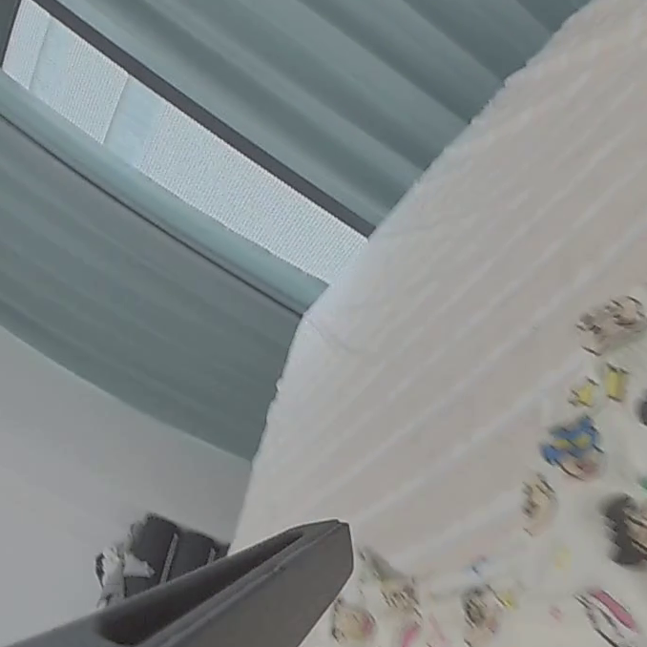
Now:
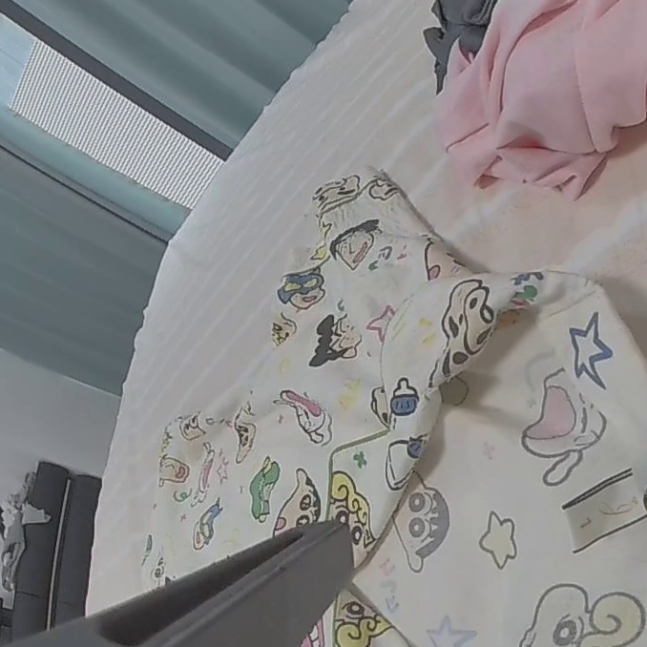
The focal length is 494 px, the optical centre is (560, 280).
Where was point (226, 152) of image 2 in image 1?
[369, 227]
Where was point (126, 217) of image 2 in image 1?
[257, 285]
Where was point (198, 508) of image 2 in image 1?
out of view
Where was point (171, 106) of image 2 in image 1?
[310, 178]
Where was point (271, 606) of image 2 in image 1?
on the gripper
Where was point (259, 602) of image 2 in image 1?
on the gripper
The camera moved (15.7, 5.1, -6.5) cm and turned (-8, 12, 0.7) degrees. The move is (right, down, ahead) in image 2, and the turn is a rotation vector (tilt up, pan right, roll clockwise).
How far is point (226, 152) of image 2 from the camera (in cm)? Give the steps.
In image 1: (369, 227)
Lens distortion: too large to triangulate
Depth ≈ 151.1 cm
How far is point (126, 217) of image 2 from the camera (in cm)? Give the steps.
In image 1: (257, 285)
Lens distortion: too large to triangulate
Depth ≈ 140.9 cm
